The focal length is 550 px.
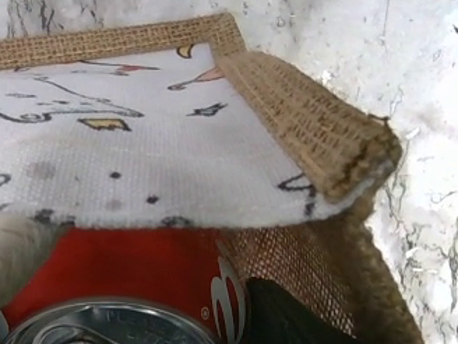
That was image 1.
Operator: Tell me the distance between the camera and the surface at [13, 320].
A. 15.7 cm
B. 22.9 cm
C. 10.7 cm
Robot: C
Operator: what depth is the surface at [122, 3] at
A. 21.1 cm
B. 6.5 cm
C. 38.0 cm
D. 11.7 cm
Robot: A
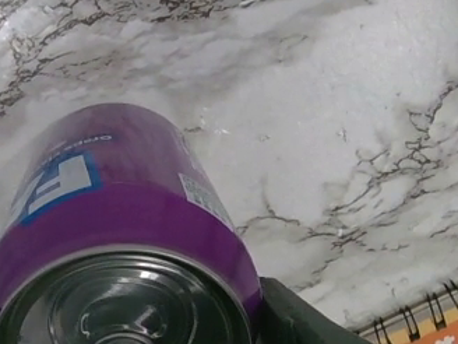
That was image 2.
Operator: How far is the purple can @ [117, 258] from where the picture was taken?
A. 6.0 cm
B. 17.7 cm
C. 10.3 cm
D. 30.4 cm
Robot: C
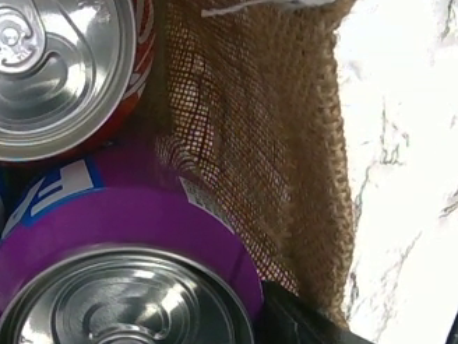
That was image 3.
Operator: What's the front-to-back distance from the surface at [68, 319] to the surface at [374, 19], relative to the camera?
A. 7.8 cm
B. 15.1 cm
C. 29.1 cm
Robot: B
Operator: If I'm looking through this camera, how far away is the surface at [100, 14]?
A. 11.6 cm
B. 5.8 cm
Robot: A
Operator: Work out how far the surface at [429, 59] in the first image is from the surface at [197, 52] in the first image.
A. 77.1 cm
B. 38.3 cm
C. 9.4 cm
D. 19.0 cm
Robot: C
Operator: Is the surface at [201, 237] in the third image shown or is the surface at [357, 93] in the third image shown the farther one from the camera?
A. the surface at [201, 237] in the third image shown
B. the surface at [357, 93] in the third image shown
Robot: B
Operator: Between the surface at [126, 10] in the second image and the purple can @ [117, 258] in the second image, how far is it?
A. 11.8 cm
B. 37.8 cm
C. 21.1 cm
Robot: A
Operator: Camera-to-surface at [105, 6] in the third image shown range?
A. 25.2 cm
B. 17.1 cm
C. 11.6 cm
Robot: C
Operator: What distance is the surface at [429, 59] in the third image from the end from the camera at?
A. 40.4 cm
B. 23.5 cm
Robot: B
